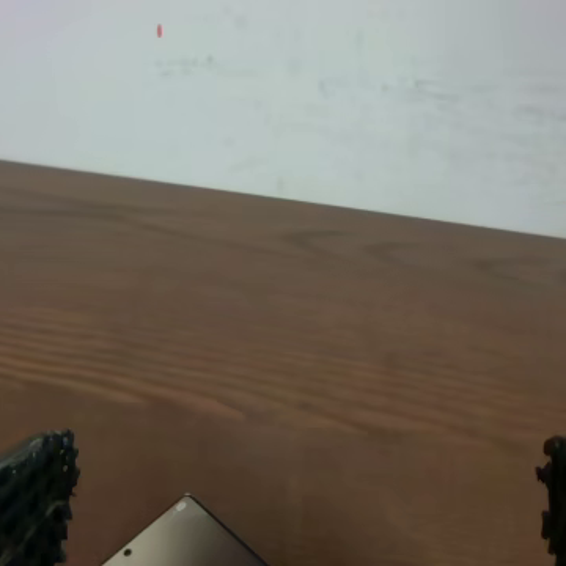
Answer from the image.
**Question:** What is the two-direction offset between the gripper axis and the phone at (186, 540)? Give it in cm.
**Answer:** It's 6.5 cm to the left and 14.7 cm down in the gripper's frame.

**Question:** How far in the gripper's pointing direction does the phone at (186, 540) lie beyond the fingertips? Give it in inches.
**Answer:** About 3.8 in along the axis.

